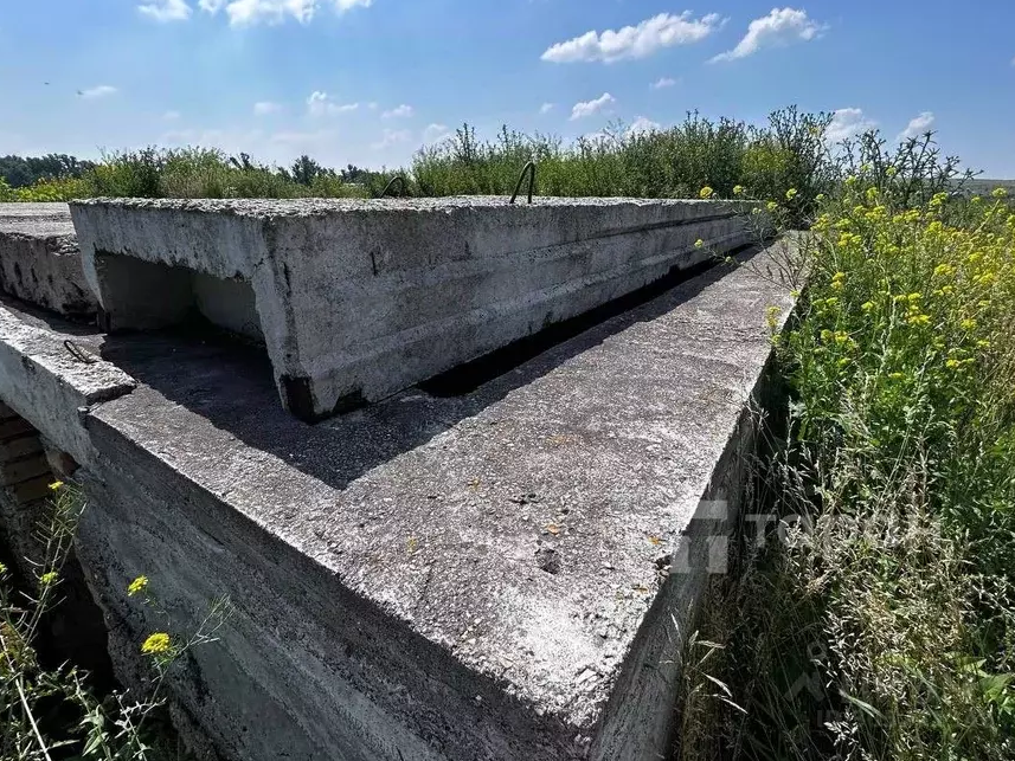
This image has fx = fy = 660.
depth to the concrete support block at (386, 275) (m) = 3.05
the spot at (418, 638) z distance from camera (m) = 1.90
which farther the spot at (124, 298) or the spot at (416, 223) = spot at (124, 298)
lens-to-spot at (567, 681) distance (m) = 1.76
